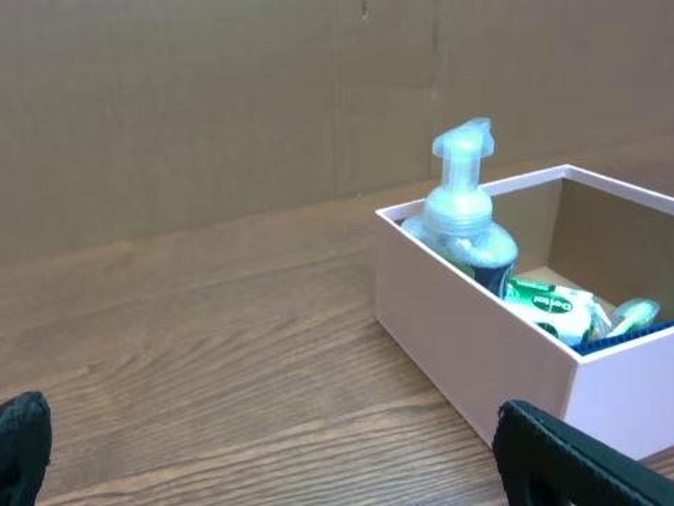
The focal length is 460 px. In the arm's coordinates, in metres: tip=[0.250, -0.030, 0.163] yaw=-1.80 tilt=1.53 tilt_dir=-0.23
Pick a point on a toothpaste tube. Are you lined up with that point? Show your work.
Toothpaste tube: at (562, 308)
Going straight down, the gripper lands: below the image
Gap right in the image ≈ 0.201 m
Gap up in the image ≈ 0.210 m
Image right, in the arm's axes = (cos(yaw), sin(yaw)) = (cos(-1.80), sin(-1.80)) = (-0.227, -0.974)
Image up, in the arm's axes = (-sin(yaw), cos(yaw)) = (0.974, -0.227)
Move = gap right * image right + gap up * image up = 0.201 * (-0.227, -0.974) + 0.210 * (0.974, -0.227) = (0.159, -0.243) m
Target = tip + move = (0.250, -0.030) + (0.159, -0.243) = (0.409, -0.273) m
Length of the move = sqrt(0.159^2 + (-0.243)^2) = 0.290 m
Lined up (within 0.02 m)? 0.290 >= 0.02, so no
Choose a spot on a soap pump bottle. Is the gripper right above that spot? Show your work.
Soap pump bottle: at (457, 229)
Going straight down, the gripper lands: below the image
Gap right in the image ≈ 0.110 m
Gap up in the image ≈ 0.194 m
Image right, in the arm's axes = (cos(yaw), sin(yaw)) = (cos(-1.80), sin(-1.80)) = (-0.227, -0.974)
Image up, in the arm's axes = (-sin(yaw), cos(yaw)) = (0.974, -0.227)
Move = gap right * image right + gap up * image up = 0.110 * (-0.227, -0.974) + 0.194 * (0.974, -0.227) = (0.164, -0.151) m
Target = tip + move = (0.250, -0.030) + (0.164, -0.151) = (0.414, -0.181) m
Length of the move = sqrt(0.164^2 + (-0.151)^2) = 0.223 m
Lined up (within 0.02 m)? 0.223 >= 0.02, so no
